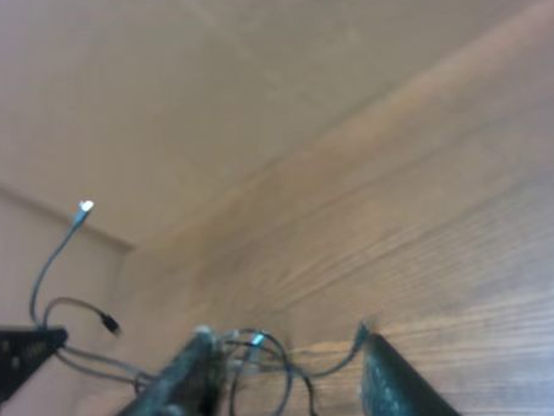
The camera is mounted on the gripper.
**Question:** Depth estimate for the spot at pixel (x=456, y=340), please.
**Answer:** About 37.5cm

**Question:** Need depth of the spot at pixel (x=224, y=236) from the camera.
**Answer:** About 79.3cm

**Question:** Calculate the distance from the spot at pixel (x=186, y=158) to the spot at pixel (x=283, y=192).
**Answer:** About 22.5cm

**Question:** What's the as-the-crow-flies distance from the spot at pixel (x=456, y=340) to the spot at pixel (x=305, y=266)?
**Answer:** About 24.6cm

**Question:** Tell me which of the spot at pixel (x=305, y=266) and the spot at pixel (x=217, y=102) is more distant from the lens.
**Answer:** The spot at pixel (x=217, y=102)

